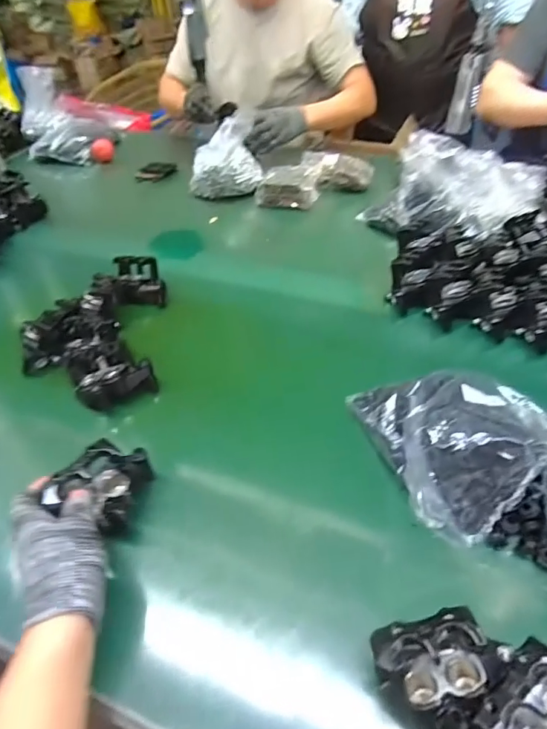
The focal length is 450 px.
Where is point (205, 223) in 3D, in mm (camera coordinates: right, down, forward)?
(-152, -316, 1002)

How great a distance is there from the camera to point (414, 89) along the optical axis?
130.2 centimetres

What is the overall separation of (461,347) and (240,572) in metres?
0.70

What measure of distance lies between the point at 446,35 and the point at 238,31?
0.55m

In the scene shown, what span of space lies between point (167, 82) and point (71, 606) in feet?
4.72

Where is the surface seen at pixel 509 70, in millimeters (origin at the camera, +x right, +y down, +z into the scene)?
(532, -664, 1011)

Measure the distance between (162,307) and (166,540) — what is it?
1.756ft

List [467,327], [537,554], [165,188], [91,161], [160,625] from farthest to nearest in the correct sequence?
[91,161], [165,188], [160,625], [467,327], [537,554]

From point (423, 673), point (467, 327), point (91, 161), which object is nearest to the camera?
point (423, 673)

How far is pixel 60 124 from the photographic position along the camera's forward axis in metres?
1.23

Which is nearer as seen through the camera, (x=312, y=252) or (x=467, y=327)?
(x=467, y=327)

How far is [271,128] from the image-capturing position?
1085 millimetres

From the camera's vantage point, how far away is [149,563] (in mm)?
960

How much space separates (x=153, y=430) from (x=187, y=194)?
1.800 feet

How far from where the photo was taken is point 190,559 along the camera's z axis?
1005 mm

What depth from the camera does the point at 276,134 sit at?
1.10m

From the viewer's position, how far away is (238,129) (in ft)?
3.21

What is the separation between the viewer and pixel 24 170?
1.21 meters

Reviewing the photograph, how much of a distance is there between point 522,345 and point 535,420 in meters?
0.21

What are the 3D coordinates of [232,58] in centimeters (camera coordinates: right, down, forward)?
(-11.2, -84.7, 124.0)

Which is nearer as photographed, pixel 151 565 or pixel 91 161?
pixel 151 565

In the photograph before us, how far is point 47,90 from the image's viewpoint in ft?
4.00

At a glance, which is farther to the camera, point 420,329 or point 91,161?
point 91,161
